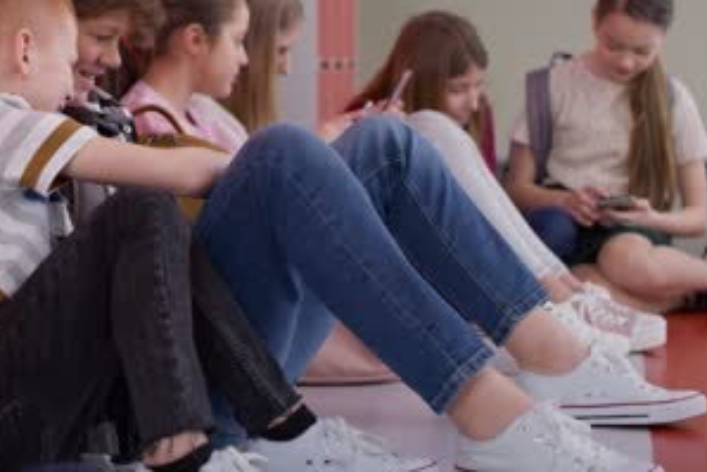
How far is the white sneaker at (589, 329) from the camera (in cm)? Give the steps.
Edges: (545, 303), (629, 353)
Actual size across the view ≈ 12.2 cm
Apparent size = √((629 - 545)² + (353 - 303)²) = 98 px
Focal length ≈ 2220 px
Depth = focal length × actual size / apparent size = 2220 × 12.2 / 98 = 276.4 cm
